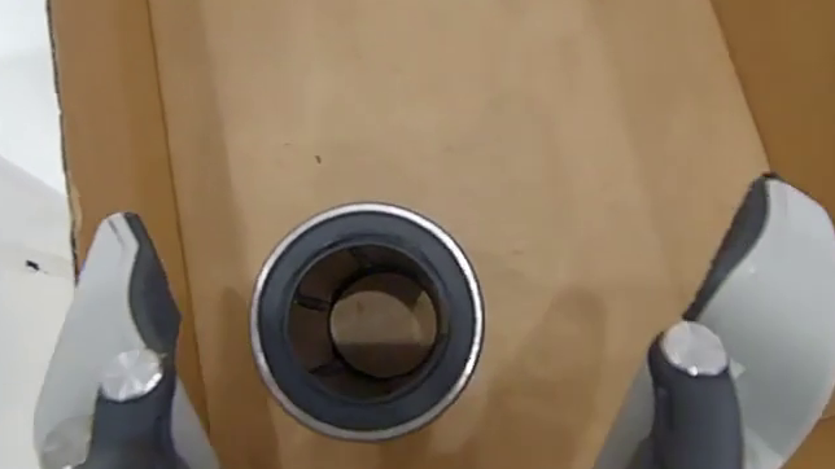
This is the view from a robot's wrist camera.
* **the black cylindrical bearing aperture needed:** 0.050 meters
